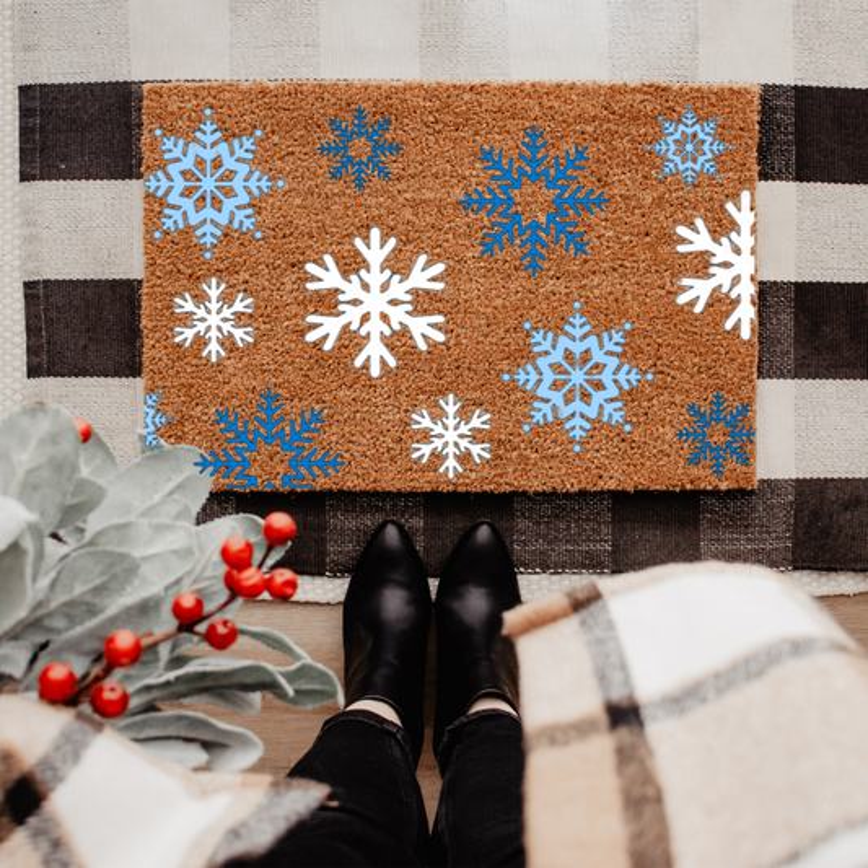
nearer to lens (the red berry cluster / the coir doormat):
the red berry cluster
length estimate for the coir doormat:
61 centimeters
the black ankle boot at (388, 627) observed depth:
74 centimeters
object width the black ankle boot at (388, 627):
9 centimeters
